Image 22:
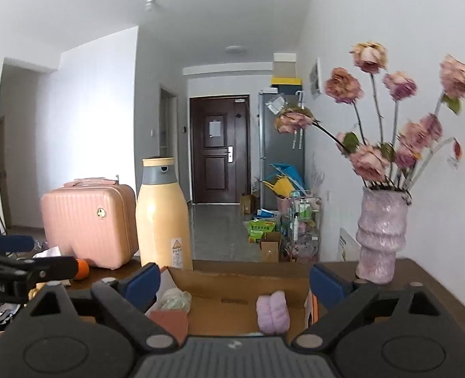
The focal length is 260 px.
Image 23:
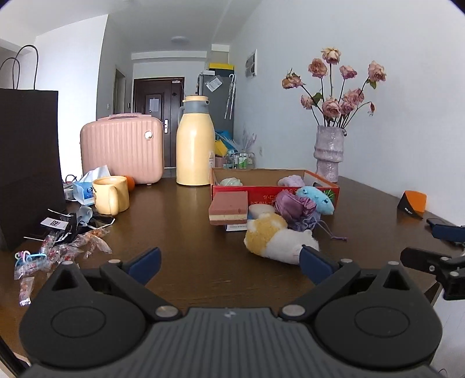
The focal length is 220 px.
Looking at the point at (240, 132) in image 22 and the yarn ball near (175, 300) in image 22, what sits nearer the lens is the yarn ball near (175, 300) in image 22.
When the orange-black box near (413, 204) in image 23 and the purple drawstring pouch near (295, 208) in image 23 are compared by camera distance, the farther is the orange-black box.
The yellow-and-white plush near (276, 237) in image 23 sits 0.31 m from the camera.
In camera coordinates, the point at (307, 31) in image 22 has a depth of 2.31 m.
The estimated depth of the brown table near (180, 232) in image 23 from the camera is 0.41 m.
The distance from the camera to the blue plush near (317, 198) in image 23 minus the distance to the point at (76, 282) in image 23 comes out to 0.36 m.
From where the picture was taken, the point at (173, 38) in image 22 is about 3.06 m away.
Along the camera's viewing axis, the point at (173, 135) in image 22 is 4.27 m out.
